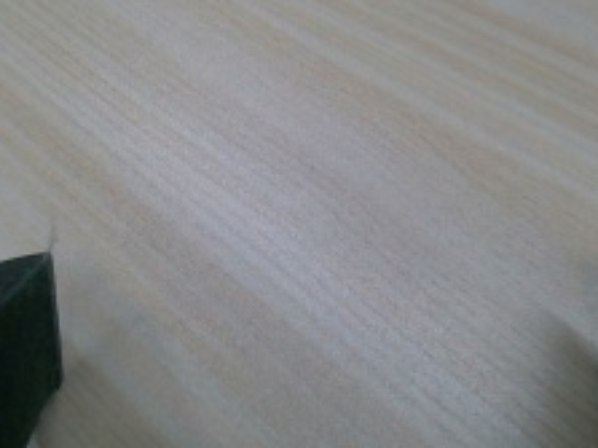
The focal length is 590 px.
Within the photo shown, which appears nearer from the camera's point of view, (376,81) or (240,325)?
(240,325)

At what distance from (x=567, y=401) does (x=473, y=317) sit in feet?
0.065

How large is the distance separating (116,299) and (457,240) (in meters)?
0.064

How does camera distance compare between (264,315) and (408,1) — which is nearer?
(264,315)

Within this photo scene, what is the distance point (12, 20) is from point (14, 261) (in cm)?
8.6

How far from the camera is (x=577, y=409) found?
0.097 metres

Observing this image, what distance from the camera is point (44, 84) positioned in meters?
0.126

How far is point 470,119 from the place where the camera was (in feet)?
0.410

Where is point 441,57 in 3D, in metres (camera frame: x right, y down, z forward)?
(0.032, -0.037, 0.133)

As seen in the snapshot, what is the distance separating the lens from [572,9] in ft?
0.466

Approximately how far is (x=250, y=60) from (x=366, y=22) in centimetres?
2.9

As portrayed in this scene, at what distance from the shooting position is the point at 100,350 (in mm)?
99

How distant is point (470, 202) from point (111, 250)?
70 millimetres

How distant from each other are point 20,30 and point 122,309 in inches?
2.99

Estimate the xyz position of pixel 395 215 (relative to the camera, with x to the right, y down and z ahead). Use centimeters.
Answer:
(1.8, -0.2, 11.3)

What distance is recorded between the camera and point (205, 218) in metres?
0.112

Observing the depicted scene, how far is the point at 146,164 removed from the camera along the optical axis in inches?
4.61

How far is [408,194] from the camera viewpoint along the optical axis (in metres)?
0.116

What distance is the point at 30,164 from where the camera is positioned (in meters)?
0.116

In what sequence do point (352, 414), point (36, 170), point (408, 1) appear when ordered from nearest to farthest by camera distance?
point (352, 414) → point (36, 170) → point (408, 1)

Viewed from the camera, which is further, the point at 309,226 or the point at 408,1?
the point at 408,1

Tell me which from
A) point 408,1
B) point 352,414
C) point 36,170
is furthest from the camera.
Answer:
point 408,1

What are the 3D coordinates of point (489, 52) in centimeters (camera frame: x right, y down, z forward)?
(4.3, -3.9, 13.4)
